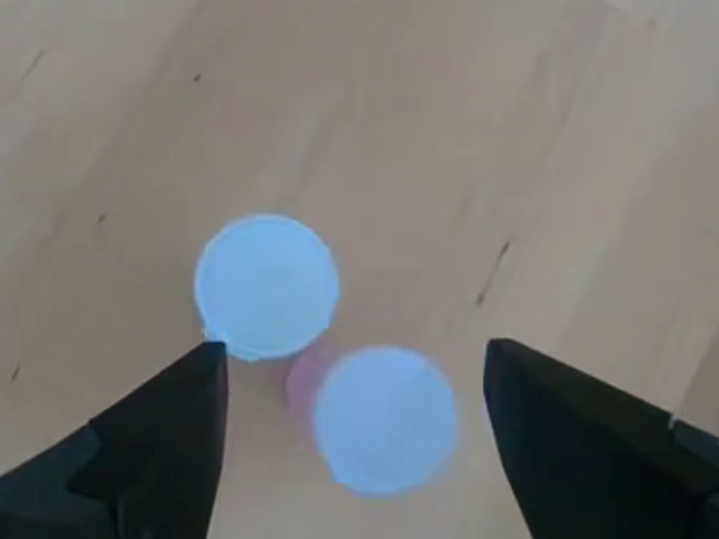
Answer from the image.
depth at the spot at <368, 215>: 7.1 inches
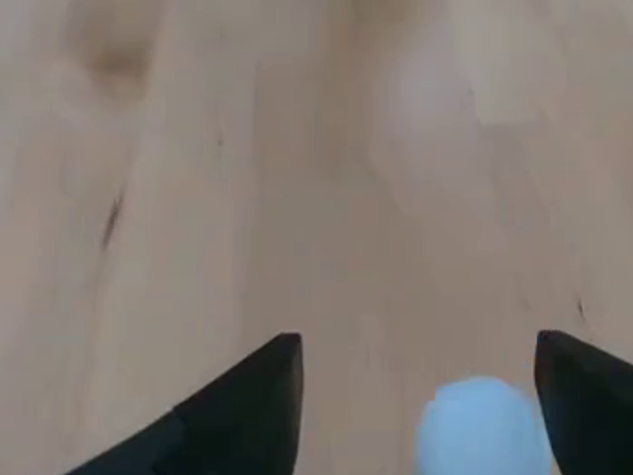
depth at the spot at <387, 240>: 8.4 inches
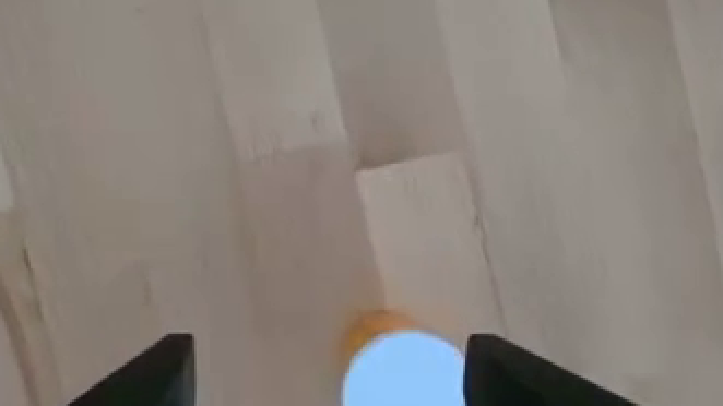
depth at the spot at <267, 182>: 11.4 inches
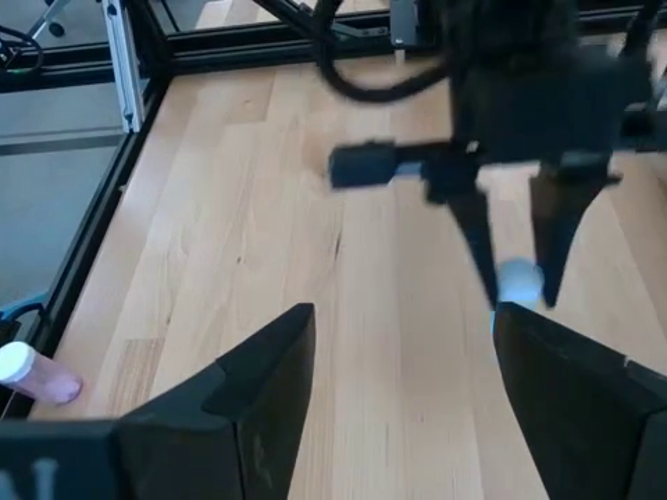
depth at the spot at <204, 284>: 15.8 inches
